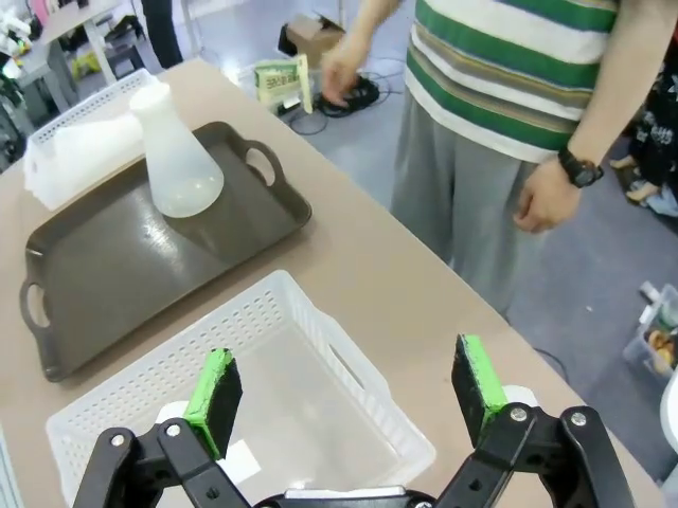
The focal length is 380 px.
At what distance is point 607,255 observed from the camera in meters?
1.377

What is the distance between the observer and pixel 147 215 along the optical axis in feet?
1.648

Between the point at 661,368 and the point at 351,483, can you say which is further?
the point at 661,368

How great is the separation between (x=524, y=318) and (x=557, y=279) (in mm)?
237

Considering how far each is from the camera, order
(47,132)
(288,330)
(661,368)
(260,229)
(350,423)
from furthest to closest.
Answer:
(661,368)
(47,132)
(260,229)
(288,330)
(350,423)

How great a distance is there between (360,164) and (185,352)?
157.8 cm

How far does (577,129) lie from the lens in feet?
1.310

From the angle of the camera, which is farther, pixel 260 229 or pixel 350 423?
pixel 260 229

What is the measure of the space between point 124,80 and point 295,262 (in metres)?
0.560

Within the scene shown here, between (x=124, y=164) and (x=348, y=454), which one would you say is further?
(x=124, y=164)

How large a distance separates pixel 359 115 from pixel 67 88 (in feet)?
6.895

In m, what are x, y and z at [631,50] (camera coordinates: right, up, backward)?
(0.336, 0.244, -0.296)

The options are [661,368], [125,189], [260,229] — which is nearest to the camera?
[260,229]

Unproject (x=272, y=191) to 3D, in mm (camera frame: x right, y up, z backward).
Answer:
(-89, 96, -503)

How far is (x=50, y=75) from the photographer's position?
1559mm

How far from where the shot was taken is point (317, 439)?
33.1cm

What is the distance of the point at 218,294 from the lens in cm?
42.6

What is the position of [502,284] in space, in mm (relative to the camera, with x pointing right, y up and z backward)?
(331, -44, -733)

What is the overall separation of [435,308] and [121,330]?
0.364 meters

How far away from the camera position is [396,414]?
272 millimetres

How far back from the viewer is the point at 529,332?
1230mm

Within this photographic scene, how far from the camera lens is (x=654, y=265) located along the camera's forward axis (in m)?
1.326

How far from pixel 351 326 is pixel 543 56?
1.309ft
